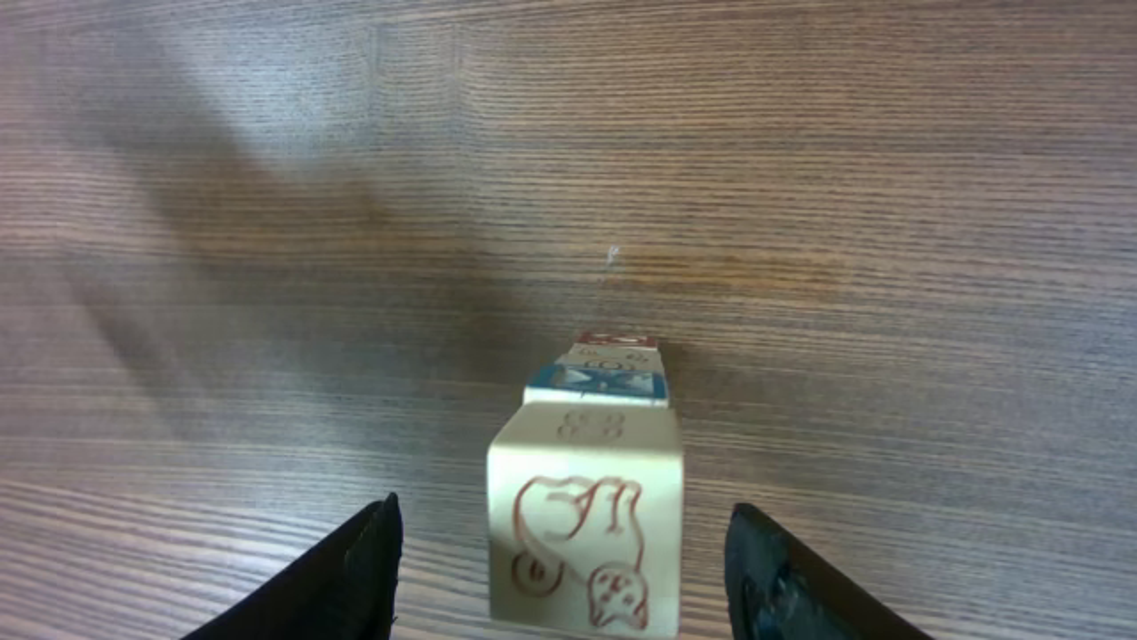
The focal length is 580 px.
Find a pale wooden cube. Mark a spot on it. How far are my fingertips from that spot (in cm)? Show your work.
Where the fingertips would meet: at (561, 530), depth ≈ 9.5 cm
Pale wooden cube: at (587, 459), depth ≈ 8.7 cm
Forward = object depth - fingertip depth = 8.7 - 9.5 = -0.8 cm
Right of the fingertips ≈ 0.4 cm
Down from the fingertips ≈ -1.4 cm
Straight-line distance = sqrt(forward^2 + right^2 + down^2) = sqrt((-0.8)^2 + 0.4^2 + (-1.4)^2) = 1.7 cm
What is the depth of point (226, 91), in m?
0.252
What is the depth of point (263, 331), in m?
0.262
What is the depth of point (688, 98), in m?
0.222
